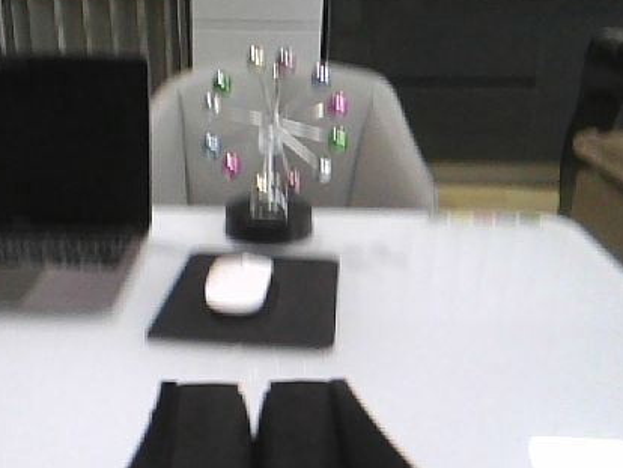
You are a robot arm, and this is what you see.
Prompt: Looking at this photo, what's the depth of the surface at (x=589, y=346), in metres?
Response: The surface at (x=589, y=346) sits about 0.66 metres away.

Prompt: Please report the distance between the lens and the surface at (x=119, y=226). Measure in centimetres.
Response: 85 centimetres from the camera.

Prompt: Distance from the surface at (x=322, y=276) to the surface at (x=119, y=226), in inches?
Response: About 10 inches apart.

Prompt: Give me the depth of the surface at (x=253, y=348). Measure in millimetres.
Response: I'd say 630 millimetres.

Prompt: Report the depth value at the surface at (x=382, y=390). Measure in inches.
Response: That's 23 inches.

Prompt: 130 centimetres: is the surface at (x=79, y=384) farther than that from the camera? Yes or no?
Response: no

